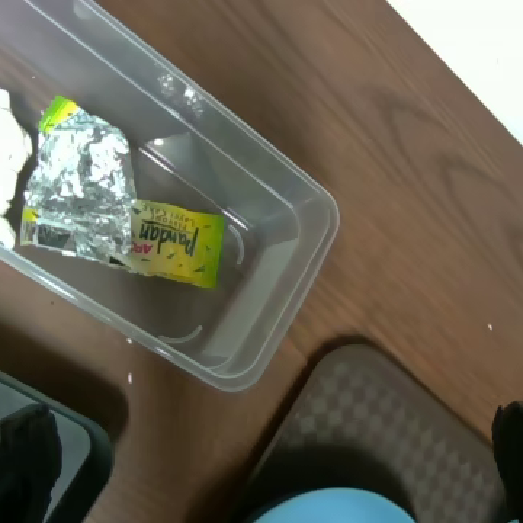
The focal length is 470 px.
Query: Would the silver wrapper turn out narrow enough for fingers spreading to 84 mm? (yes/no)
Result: yes
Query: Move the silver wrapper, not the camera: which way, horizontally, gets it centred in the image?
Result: right
